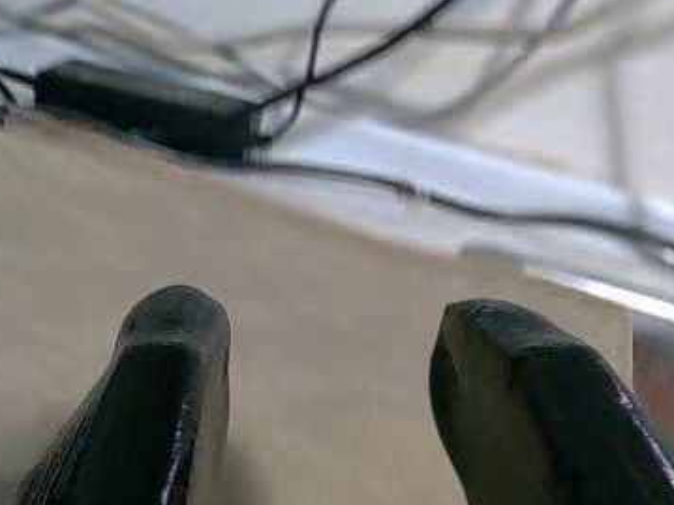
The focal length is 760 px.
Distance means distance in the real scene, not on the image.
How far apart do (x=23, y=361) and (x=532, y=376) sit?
190 millimetres

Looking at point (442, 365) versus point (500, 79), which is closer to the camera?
point (442, 365)

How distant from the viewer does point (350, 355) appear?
0.272 metres

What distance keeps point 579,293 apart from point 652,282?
99 mm

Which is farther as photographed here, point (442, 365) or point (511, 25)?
point (511, 25)

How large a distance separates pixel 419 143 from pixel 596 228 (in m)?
0.119

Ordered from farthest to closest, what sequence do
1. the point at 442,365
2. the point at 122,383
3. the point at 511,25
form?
the point at 511,25, the point at 442,365, the point at 122,383

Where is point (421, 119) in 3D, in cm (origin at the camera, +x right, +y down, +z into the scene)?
(5.3, -8.5, 48.0)

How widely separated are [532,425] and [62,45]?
49.7cm

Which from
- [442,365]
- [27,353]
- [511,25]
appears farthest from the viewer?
[511,25]

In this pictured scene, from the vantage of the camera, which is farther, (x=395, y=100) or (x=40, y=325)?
(x=395, y=100)

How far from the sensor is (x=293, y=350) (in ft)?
0.876

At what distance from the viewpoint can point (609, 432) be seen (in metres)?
0.066

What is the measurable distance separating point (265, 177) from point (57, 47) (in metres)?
0.181

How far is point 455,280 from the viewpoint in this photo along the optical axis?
0.354 meters

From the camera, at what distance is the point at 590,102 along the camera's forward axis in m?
0.458

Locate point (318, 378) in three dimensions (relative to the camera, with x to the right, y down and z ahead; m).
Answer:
(-0.007, 0.043, 0.255)

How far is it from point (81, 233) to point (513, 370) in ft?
0.879

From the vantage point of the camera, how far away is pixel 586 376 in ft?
0.238

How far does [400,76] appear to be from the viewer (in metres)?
0.471

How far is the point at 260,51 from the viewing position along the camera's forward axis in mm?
471

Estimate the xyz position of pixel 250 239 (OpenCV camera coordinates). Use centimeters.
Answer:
(-4.1, -0.6, 34.6)

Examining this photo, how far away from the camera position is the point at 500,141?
47.7cm
